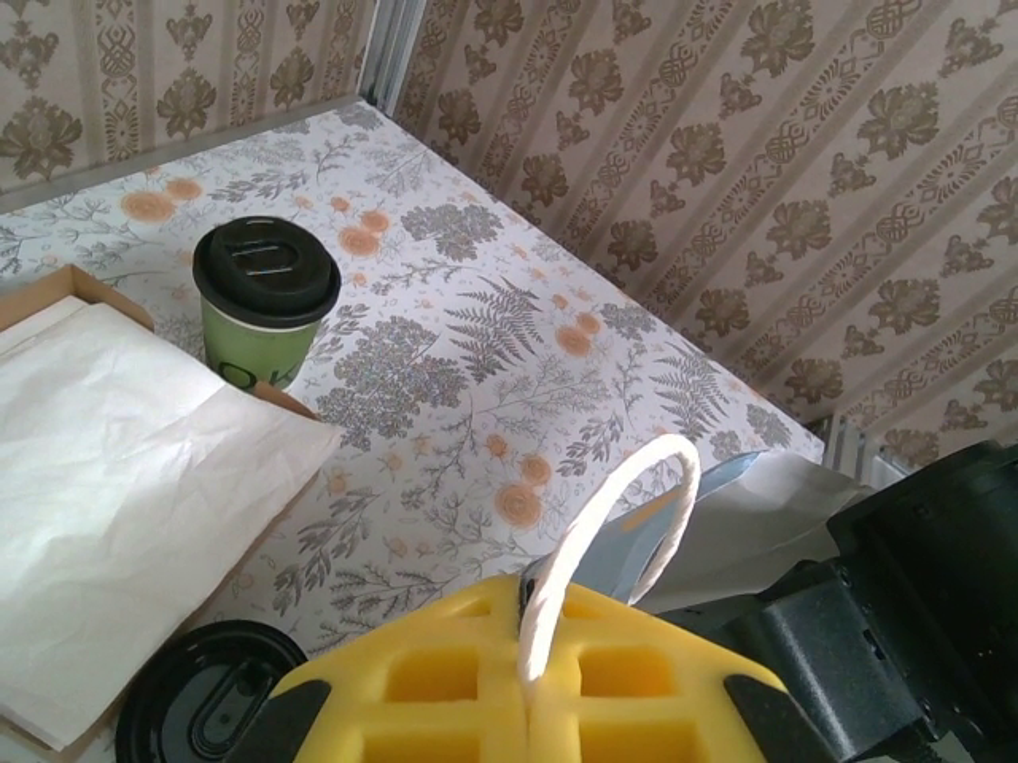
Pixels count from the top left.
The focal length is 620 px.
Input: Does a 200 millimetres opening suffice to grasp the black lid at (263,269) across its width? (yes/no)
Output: Yes
